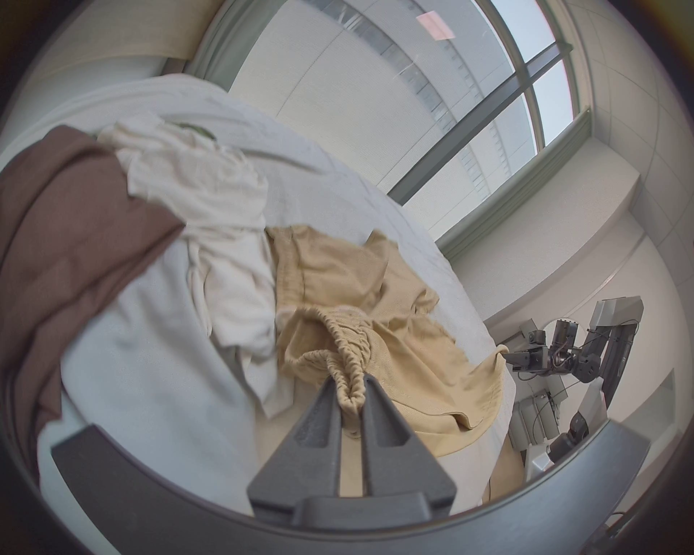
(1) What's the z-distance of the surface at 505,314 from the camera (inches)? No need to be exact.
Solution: 72
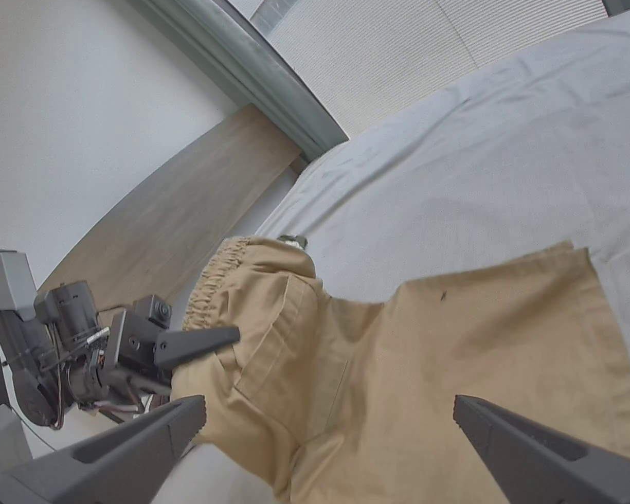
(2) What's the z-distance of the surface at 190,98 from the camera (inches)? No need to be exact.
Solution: 47
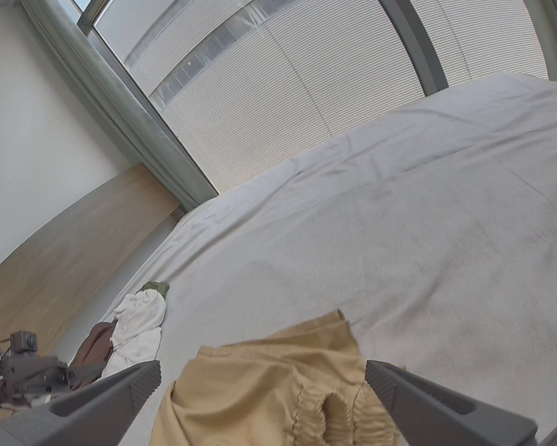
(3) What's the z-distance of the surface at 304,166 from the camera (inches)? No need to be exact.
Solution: 31
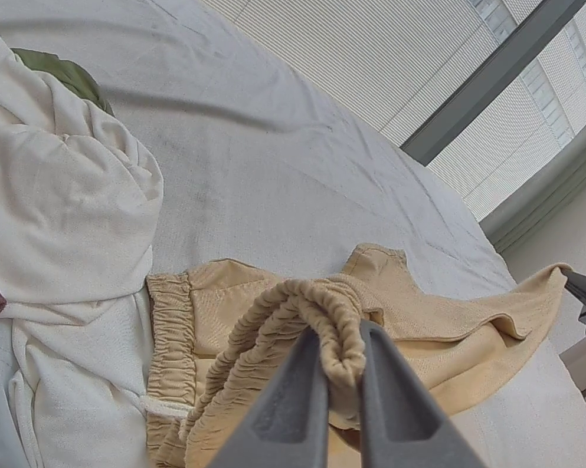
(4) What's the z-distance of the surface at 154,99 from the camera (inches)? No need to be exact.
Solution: 14
